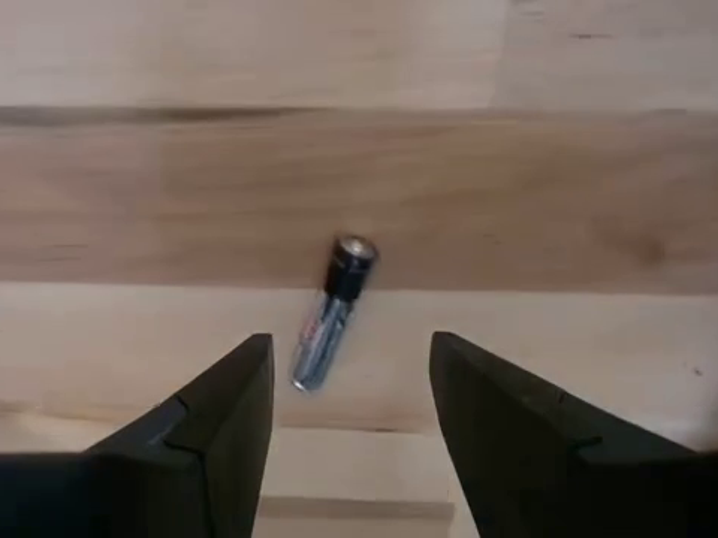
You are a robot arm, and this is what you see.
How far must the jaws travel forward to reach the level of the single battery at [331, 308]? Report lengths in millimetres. 17
